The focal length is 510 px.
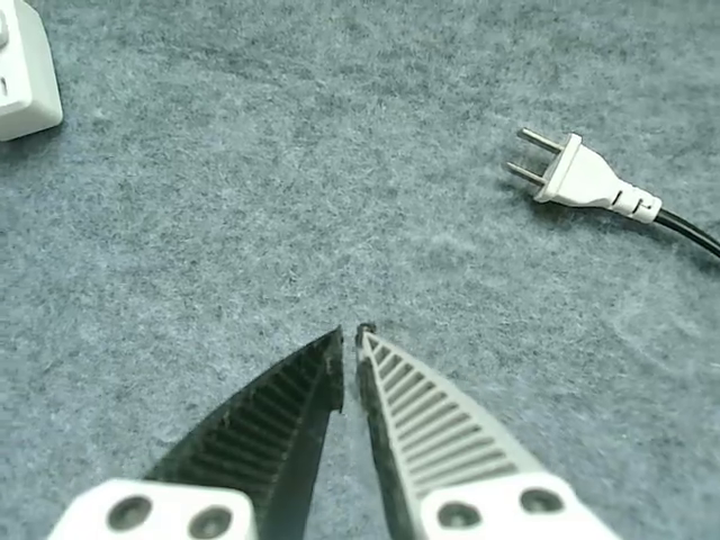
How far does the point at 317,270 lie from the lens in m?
0.186

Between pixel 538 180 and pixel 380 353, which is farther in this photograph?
pixel 538 180

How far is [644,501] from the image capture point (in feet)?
0.566

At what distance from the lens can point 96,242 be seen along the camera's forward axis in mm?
196

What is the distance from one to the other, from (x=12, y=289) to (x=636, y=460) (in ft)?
0.779

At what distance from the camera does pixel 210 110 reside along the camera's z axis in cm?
19.5

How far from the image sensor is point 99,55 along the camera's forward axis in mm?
201

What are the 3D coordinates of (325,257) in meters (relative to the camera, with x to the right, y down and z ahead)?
(-0.013, -0.005, 0.186)

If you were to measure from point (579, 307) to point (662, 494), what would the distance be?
0.224 ft

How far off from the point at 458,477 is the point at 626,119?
153mm

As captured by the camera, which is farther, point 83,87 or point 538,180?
point 83,87

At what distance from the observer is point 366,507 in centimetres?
18.0

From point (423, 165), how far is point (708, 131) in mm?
99

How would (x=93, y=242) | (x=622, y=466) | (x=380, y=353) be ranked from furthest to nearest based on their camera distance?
1. (x=93, y=242)
2. (x=622, y=466)
3. (x=380, y=353)

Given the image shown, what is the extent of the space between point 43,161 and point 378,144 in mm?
132

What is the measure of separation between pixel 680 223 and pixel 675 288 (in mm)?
23

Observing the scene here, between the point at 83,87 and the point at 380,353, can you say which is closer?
the point at 380,353

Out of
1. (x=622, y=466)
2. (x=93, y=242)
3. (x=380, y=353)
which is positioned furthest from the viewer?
(x=93, y=242)

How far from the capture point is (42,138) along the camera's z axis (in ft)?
0.658

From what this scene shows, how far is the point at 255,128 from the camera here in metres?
0.193

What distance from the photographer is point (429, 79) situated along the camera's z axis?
0.187m

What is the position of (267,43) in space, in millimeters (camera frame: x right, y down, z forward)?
(-35, -87, 194)

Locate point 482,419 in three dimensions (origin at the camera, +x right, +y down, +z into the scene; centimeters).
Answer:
(2.3, 2.8, 9.6)
